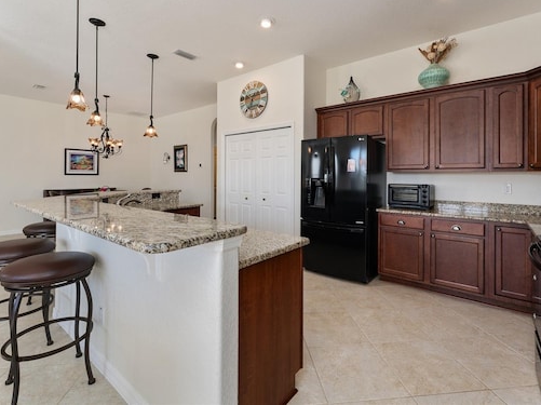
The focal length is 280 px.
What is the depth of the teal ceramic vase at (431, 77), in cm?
322.5
